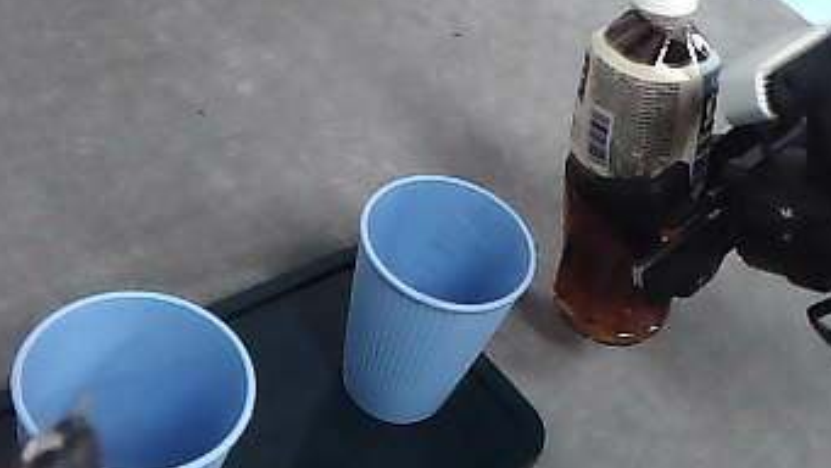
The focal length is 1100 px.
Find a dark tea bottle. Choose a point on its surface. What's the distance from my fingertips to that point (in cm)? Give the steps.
Where the fingertips would meet: at (521, 442), depth ≈ 12.3 cm
Dark tea bottle: at (644, 115), depth ≈ 51.7 cm
Forward = object depth - fingertip depth = 51.7 - 12.3 = 39.4 cm
Right of the fingertips ≈ 6.1 cm
Down from the fingertips ≈ -5.8 cm
Total distance = √(forward² + right² + down²) = √(39.4² + 6.1² + (-5.8)²) = 40.3 cm
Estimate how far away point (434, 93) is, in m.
0.785
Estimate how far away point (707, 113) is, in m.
0.527
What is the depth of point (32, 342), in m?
0.398
